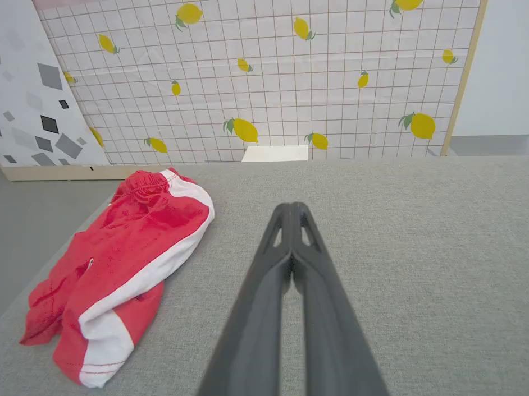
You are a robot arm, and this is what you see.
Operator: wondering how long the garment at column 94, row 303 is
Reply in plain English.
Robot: Lengthwise, the garment at column 94, row 303 comes in at around 21.3 centimetres.
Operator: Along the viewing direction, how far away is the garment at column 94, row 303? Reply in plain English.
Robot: The distance from the camera to the garment at column 94, row 303 is 20.9 centimetres.
